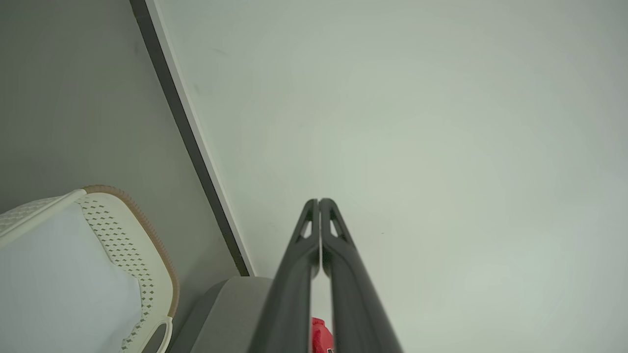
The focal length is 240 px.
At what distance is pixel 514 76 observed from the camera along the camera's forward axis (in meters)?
0.551

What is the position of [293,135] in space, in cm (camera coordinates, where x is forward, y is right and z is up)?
(68.8, -6.1, 14.9)

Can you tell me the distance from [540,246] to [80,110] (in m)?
1.323

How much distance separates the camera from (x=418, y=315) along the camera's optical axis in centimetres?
105.8

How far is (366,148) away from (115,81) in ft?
2.074

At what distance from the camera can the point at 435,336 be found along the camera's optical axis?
112.4 cm

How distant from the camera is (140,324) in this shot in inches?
16.99

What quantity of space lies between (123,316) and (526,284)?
4.137 ft

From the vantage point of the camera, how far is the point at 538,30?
0.498 m

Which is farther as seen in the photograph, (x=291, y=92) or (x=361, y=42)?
(x=291, y=92)

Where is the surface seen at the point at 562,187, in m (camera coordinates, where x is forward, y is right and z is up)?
(0.671, 0.724, -0.001)

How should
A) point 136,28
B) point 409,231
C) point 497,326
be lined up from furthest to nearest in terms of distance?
point 497,326, point 409,231, point 136,28

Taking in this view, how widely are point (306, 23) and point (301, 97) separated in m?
0.166

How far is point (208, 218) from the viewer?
2.740 ft

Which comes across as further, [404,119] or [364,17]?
[404,119]

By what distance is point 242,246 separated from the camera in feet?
3.069

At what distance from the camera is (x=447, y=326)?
1.072 metres

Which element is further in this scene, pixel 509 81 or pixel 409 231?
pixel 409 231

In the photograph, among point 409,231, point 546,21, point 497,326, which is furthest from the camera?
point 497,326

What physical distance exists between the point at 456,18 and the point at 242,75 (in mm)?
516

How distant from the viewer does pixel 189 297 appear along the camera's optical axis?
714 millimetres

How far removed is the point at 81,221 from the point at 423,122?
761 millimetres

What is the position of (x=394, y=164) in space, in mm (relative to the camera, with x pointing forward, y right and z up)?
(703, 233, 66)
